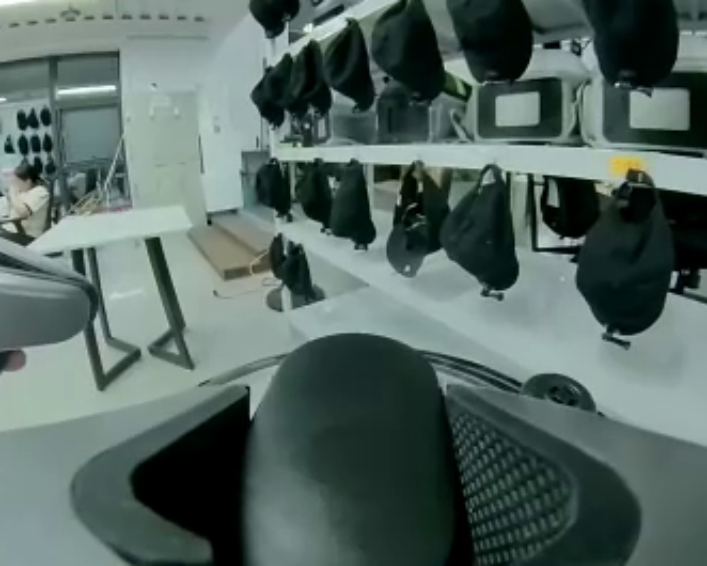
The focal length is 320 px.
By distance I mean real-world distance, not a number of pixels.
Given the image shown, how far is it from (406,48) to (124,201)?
4.285m

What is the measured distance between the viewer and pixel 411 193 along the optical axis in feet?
2.518

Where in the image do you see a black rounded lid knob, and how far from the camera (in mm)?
(351,509), 80 mm

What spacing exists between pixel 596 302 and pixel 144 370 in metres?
1.852

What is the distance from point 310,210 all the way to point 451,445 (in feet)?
3.388

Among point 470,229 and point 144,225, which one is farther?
point 144,225

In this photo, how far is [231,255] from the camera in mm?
2867

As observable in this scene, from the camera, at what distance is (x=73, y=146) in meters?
3.023

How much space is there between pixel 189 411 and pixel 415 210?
767 millimetres

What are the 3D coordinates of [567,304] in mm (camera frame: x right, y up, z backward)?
(547, -69, -755)

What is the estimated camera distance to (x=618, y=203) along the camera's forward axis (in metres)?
0.392

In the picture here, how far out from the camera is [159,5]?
8.124ft

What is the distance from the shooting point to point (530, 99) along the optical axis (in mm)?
626

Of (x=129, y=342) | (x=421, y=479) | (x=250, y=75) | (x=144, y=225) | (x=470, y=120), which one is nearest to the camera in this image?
(x=421, y=479)

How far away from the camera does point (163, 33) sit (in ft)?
9.495

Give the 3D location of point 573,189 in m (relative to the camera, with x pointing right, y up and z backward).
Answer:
(1.163, 0.458, -1.463)

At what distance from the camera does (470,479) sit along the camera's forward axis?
9.4 cm

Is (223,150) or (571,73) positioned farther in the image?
(223,150)
